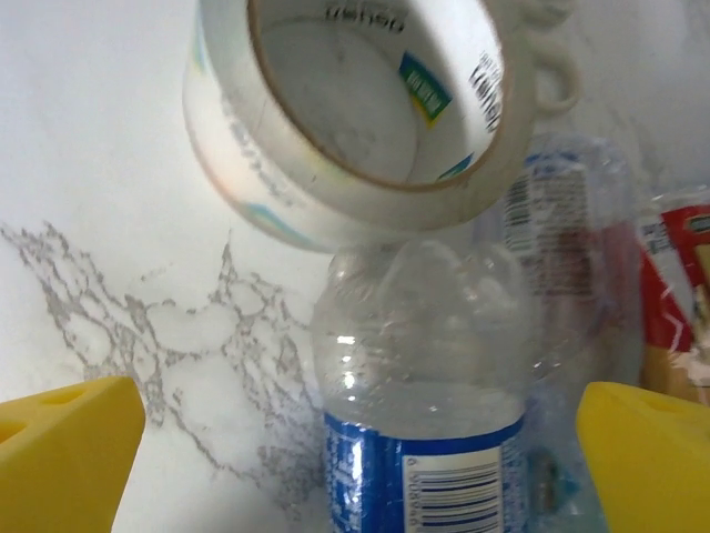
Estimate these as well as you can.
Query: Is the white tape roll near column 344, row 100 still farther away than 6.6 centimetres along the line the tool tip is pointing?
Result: Yes
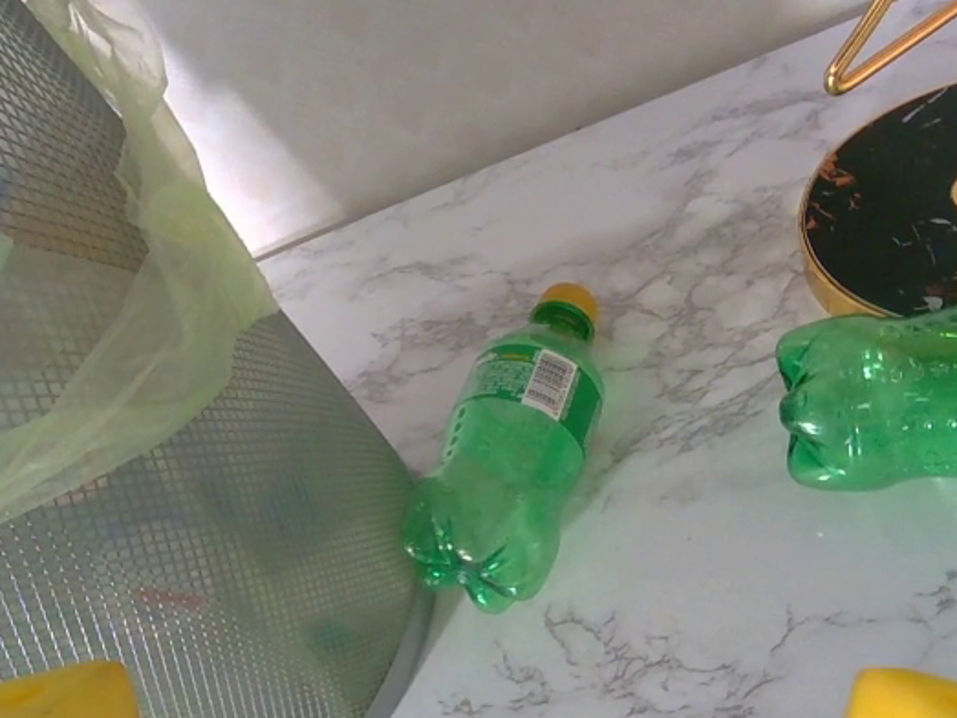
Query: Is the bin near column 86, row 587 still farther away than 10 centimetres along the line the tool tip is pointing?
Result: No
